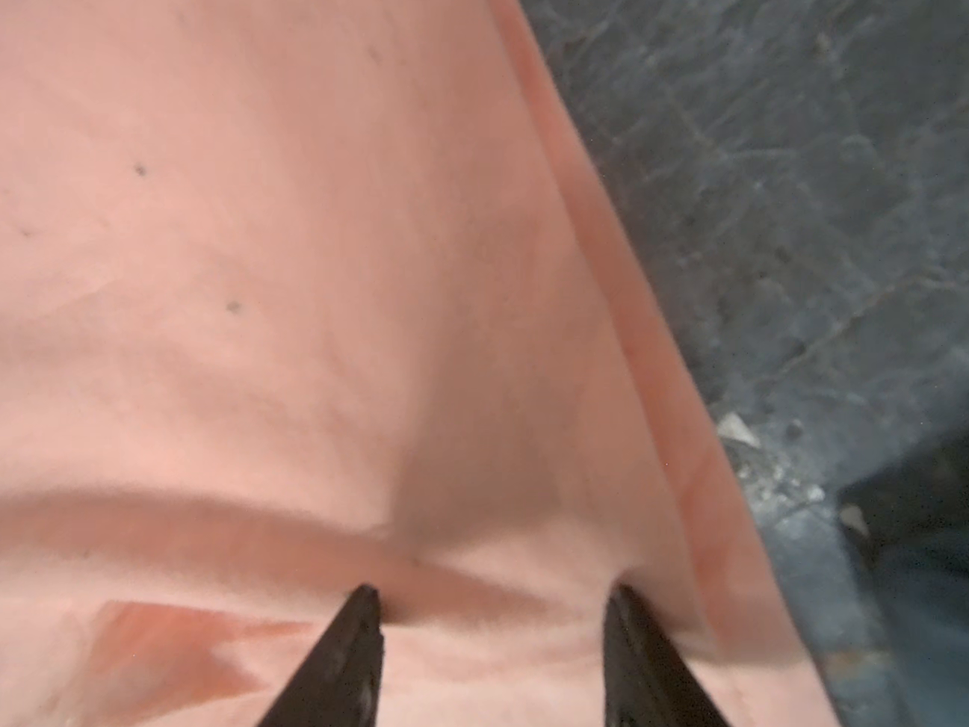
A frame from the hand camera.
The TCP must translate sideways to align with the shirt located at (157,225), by 2.2 inches left.
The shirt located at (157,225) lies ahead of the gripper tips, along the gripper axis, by 0.9 inches.
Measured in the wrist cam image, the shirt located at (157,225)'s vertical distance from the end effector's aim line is 2.5 inches up.
